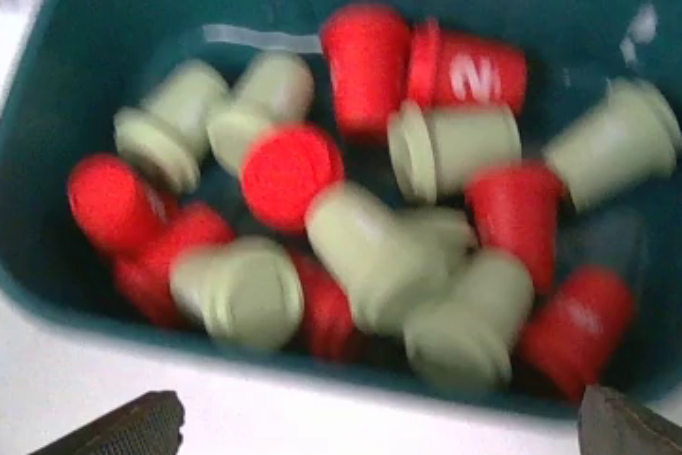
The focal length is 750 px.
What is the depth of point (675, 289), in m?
0.254
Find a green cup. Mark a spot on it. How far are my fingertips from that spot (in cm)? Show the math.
Where the fingertips would meet: pixel (351, 412), depth ≈ 14.9 cm
Green cup: pixel (443, 148), depth ≈ 26.7 cm
Forward = object depth - fingertip depth = 26.7 - 14.9 = 11.8 cm
Right of the fingertips ≈ 2.8 cm
Down from the fingertips ≈ -8.0 cm
Straight-line distance = sqrt(forward^2 + right^2 + down^2) = sqrt(11.8^2 + 2.8^2 + (-8.0)^2) = 14.5 cm
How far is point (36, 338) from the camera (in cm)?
29.9
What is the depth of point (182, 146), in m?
0.279
